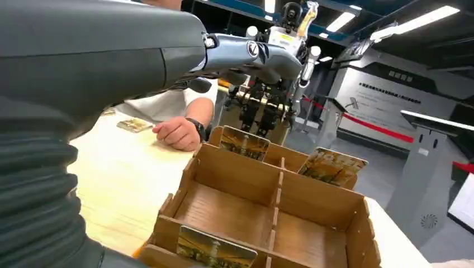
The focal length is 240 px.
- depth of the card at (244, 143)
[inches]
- 10.9 in.
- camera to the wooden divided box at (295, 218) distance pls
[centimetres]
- The camera is 29.9 cm from the wooden divided box at (295, 218).
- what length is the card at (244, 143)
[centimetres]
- My estimate is 5.5 cm.
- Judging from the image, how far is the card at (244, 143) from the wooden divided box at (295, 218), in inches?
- My estimate is 4.5 in.
